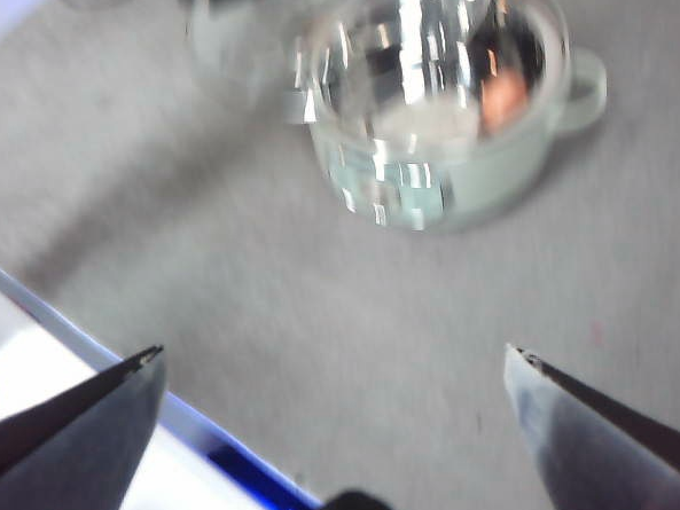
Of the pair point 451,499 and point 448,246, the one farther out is point 448,246.
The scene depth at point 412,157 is seventeen inches.
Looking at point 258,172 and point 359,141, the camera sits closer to point 359,141.
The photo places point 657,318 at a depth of eighteen inches.
